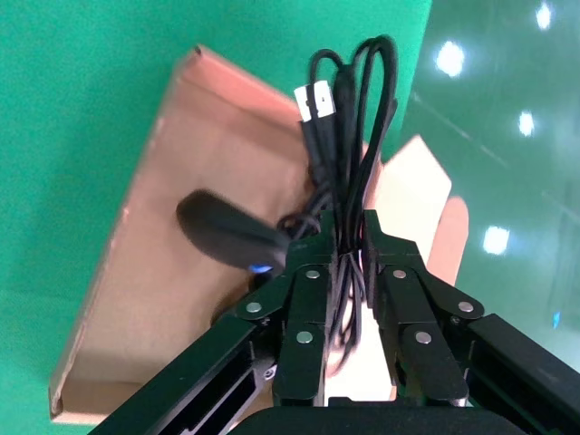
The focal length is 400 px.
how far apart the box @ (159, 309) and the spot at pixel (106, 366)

Around 51 millimeters.

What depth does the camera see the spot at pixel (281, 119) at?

Around 345 millimeters.

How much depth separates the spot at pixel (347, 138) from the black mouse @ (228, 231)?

Around 146 millimeters.

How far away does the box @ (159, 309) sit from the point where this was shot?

Around 310 millimeters.

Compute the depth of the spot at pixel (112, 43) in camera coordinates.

Around 288 millimeters.

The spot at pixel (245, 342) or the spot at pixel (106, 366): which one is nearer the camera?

The spot at pixel (245, 342).

